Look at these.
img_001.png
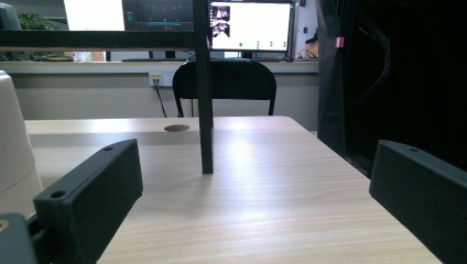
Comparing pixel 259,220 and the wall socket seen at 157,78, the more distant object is the wall socket seen at 157,78.
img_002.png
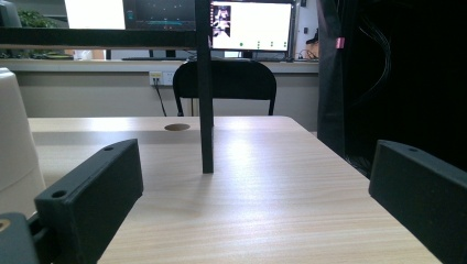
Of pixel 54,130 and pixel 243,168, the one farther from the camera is pixel 54,130.
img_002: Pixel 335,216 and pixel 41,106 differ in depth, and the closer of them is pixel 335,216.
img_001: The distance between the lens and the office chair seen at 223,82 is 948 mm.
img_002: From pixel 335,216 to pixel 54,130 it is 518 mm.
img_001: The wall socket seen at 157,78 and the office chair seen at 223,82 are 599 mm apart.
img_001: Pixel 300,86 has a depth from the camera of 1445 mm.
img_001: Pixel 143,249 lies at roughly 185 mm from the camera.
